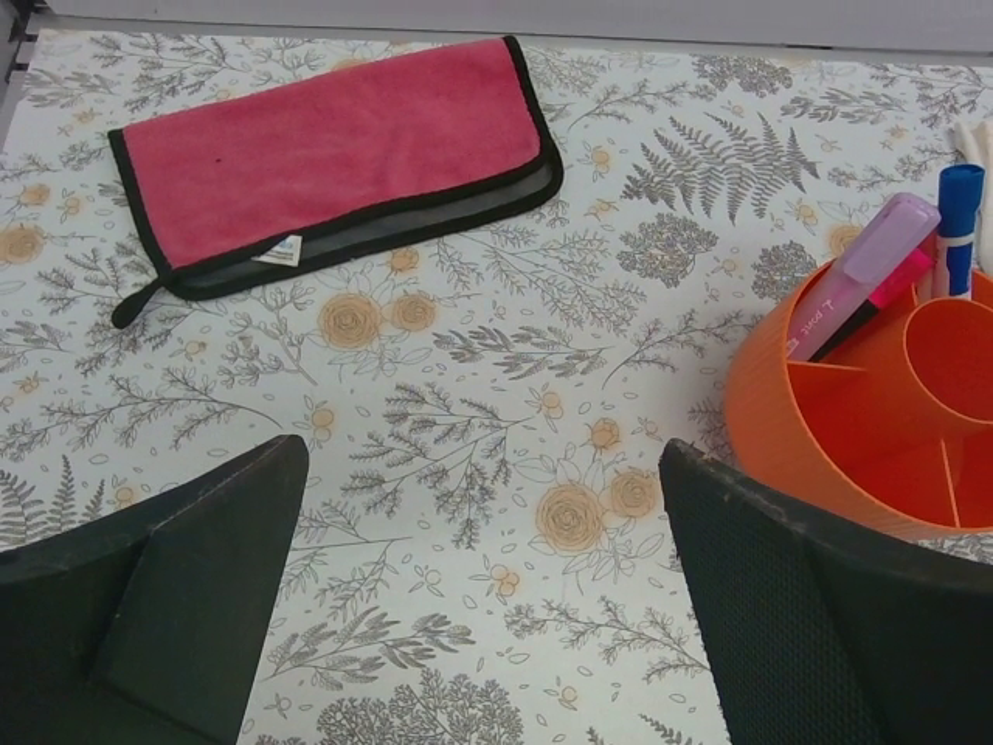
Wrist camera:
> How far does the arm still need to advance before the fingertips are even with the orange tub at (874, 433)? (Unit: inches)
Something like 3.6 in.
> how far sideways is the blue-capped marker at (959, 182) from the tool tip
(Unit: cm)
Approximately 21.9 cm to the right.
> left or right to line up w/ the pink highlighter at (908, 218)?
Should be right.
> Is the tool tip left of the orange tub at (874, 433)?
Yes
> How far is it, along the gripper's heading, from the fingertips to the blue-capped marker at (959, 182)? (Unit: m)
0.165 m along the approach axis.
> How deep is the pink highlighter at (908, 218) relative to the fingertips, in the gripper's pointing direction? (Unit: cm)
The pink highlighter at (908, 218) is 15.9 cm ahead.
